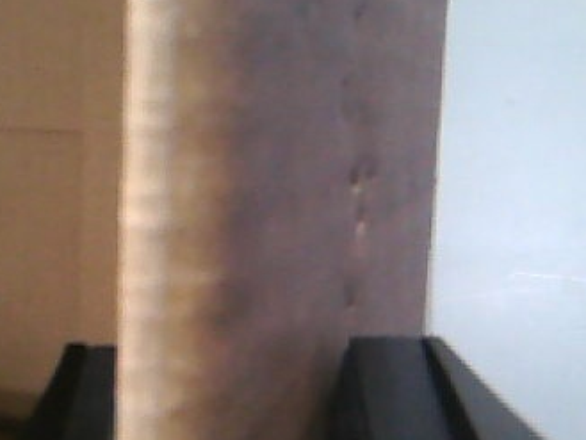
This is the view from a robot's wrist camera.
camera to pixel (366,97) distance pls
Answer in m. Answer in a sentence. -> The camera is 0.131 metres from pixel (366,97).
What's the distance from my viewpoint to pixel (428,139)? Answer in m. Tell me briefly. -> Somewhere near 0.204 metres.
Work out how far pixel (366,97) is from pixel (337,157). Answer in m. Tell me briefly. -> Around 0.017 metres, point to point.
